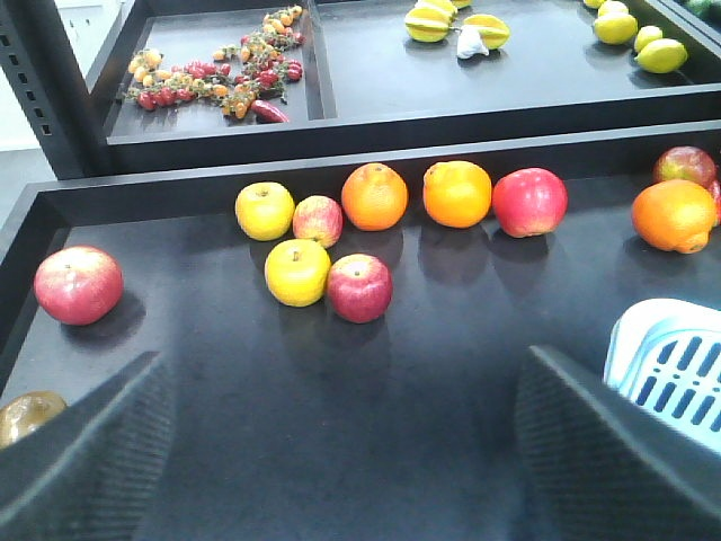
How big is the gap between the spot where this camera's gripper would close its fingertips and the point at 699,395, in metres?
0.419

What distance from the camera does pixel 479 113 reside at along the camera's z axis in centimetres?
87.4

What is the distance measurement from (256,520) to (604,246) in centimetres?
54.3

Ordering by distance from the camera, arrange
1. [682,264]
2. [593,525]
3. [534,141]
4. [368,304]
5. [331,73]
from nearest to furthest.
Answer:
[593,525]
[368,304]
[682,264]
[534,141]
[331,73]

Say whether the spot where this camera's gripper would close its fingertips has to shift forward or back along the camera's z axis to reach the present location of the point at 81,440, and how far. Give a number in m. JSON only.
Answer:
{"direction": "back", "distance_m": 0.038}

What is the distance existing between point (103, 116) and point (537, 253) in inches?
30.86

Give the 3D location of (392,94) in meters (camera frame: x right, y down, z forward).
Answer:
(0.087, -0.290, 1.064)

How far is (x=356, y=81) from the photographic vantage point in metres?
1.105

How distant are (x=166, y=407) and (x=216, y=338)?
1.821 feet

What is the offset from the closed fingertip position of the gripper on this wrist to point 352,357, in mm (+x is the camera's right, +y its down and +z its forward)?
(5, 95, 504)

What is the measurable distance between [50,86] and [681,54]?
41.10 inches

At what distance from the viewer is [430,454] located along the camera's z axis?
0.539 meters

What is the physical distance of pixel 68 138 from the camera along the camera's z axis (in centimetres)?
75.3

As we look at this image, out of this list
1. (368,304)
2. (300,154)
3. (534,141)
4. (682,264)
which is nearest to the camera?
(368,304)

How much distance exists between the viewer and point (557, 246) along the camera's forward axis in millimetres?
747

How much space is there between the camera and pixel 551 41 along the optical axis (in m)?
1.192

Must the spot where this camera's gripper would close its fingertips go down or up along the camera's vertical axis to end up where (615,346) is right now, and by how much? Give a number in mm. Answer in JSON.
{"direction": "down", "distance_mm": 46}

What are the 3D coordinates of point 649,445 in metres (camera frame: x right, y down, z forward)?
(0.043, 0.028, 0.080)

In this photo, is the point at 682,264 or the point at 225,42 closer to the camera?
the point at 682,264

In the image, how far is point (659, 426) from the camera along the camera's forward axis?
0.086 meters

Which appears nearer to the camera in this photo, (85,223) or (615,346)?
(615,346)

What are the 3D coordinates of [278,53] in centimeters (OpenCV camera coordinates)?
(-14.0, -39.7, 115.5)

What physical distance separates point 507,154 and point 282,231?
342 millimetres

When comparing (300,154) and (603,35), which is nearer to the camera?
(300,154)

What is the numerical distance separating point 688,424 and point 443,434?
21.1cm

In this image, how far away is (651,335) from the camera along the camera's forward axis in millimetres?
382

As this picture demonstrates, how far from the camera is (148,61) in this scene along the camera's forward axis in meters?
1.137
